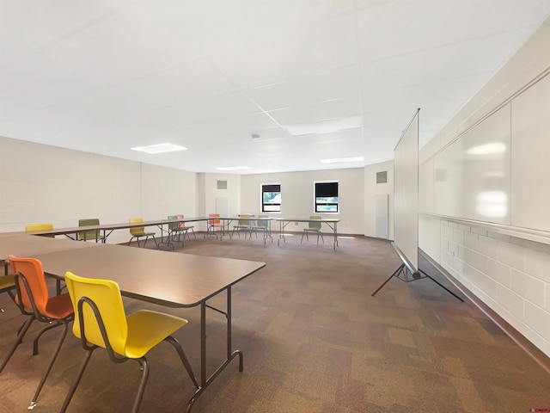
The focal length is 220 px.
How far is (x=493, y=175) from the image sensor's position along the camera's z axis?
7.80 ft

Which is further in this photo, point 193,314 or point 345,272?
point 345,272

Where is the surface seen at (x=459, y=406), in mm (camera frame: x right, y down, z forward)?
(1159, 1256, 1405)

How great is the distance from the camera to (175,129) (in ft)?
13.7

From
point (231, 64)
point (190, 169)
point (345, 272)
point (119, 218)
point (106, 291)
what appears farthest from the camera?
point (190, 169)

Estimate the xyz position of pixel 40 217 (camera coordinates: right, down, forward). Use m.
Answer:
(-5.41, 0.25, 5.16)

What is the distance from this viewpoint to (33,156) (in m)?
4.99

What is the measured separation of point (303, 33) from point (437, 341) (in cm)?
297

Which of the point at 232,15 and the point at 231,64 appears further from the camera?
the point at 231,64

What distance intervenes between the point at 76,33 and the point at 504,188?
13.4ft

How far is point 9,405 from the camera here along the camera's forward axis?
55.4 inches

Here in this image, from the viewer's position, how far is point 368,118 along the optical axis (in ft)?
12.0

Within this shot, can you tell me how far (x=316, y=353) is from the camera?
1920 mm

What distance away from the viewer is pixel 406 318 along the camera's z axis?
8.14 ft

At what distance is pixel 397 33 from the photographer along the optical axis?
1.82m

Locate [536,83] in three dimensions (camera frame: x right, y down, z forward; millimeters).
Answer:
(2128, -996, 1818)

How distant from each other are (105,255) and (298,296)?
7.64 ft

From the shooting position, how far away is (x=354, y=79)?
2.52 meters

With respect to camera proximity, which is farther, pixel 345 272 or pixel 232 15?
pixel 345 272

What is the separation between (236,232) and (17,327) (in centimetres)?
771

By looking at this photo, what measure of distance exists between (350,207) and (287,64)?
7.32 meters

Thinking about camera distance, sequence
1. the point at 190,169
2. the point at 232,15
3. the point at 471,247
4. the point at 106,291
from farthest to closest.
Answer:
the point at 190,169
the point at 471,247
the point at 232,15
the point at 106,291

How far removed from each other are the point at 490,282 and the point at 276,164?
21.1 feet
